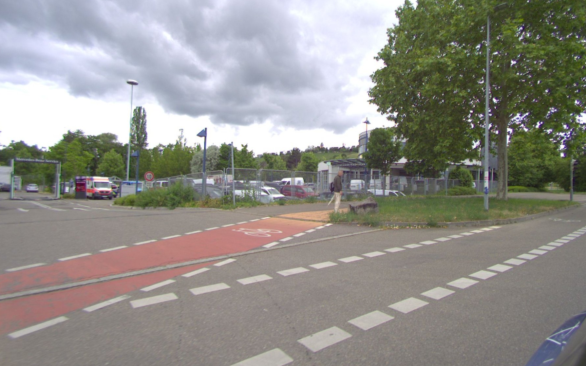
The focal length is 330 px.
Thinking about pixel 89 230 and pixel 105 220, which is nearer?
pixel 89 230

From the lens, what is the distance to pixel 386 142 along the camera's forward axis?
39.0 m

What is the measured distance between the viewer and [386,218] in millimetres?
10691

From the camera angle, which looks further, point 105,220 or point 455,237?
point 105,220

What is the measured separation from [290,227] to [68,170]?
3790 centimetres

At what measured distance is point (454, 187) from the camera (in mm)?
34106

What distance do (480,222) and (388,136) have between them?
29.2 m

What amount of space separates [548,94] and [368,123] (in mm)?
30033

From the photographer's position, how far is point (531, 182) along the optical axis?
56.7 m

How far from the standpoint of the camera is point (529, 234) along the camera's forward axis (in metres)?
8.84

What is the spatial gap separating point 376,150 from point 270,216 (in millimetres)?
29119

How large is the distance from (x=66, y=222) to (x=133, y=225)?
2.15 meters

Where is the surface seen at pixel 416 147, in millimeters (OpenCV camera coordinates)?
(8128, -2269, 21222)

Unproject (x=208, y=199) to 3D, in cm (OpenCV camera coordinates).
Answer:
(-404, 78, 1562)

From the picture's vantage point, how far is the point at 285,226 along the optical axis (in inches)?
375

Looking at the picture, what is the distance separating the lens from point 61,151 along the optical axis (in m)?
41.7

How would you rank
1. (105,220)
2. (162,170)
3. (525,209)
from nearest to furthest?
(105,220), (525,209), (162,170)

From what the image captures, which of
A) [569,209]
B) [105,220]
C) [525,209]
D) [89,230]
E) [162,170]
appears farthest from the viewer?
[162,170]

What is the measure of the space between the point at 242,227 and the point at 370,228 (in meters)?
3.82

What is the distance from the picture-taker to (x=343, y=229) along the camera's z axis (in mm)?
9408

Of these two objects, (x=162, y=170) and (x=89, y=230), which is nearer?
(x=89, y=230)

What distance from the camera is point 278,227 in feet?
30.8

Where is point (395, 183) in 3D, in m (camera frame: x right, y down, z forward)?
(8.22, 0.06, 26.03)
